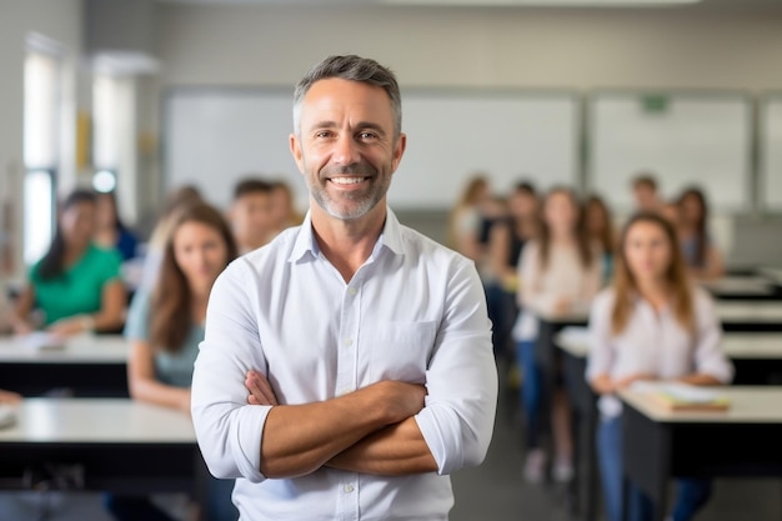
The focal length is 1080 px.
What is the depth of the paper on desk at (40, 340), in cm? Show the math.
Edges: (19, 340), (66, 340)
Real span: about 21.3 cm
Span in pixels = 66 - 19 = 47 px
Depth = focal length * real span / span in pixels = 1080 * 21.3 / 47 = 489.4 cm
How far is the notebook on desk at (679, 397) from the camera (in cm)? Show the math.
Edges: (630, 391), (730, 399)
Real span: about 33.9 cm
Span in pixels = sqrt((730 - 630)^2 + (399 - 391)^2) = 100 px
Depth = focal length * real span / span in pixels = 1080 * 33.9 / 100 = 366.1 cm
